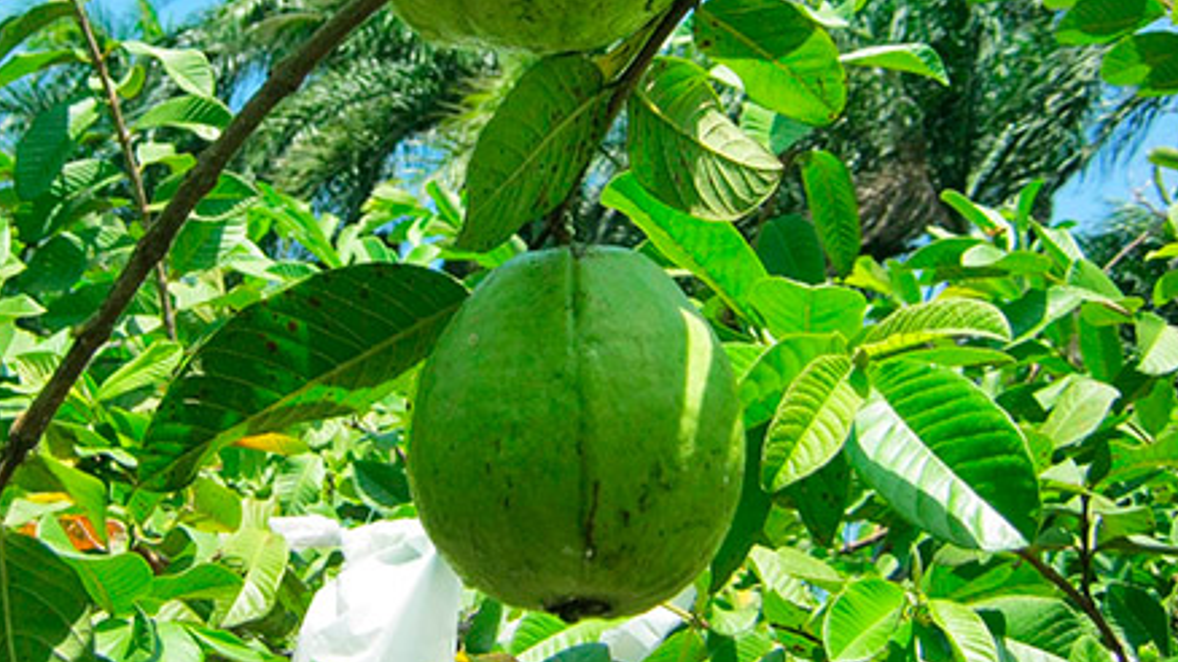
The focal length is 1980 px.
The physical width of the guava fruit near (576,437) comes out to 83 millimeters.
